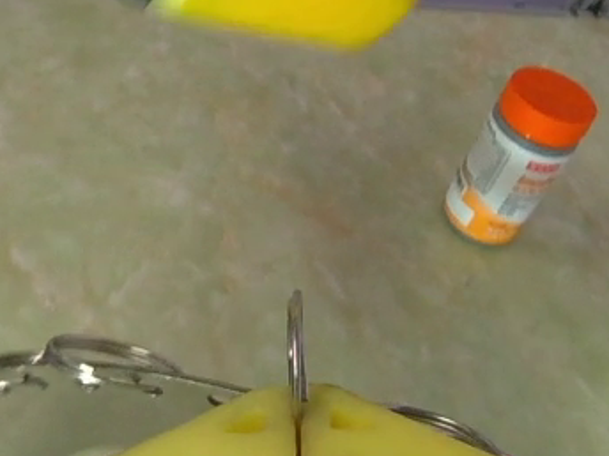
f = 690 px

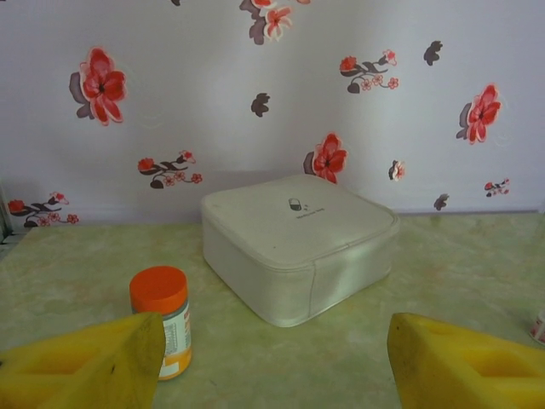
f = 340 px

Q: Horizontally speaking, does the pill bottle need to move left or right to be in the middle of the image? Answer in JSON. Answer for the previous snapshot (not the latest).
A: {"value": "left"}
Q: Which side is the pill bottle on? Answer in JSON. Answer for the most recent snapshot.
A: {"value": "left"}
